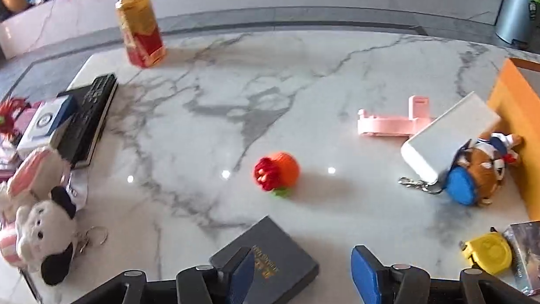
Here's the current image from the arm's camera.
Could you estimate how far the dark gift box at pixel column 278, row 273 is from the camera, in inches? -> ~11.2 in.
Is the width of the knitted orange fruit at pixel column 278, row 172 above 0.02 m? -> Yes.
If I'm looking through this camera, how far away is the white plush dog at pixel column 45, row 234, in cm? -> ~26.0 cm.
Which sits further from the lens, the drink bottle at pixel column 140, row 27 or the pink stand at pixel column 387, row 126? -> The drink bottle.
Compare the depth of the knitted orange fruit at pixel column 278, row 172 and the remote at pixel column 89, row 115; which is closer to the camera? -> The knitted orange fruit.
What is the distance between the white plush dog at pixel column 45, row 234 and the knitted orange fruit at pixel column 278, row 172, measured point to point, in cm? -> ~26.2 cm.
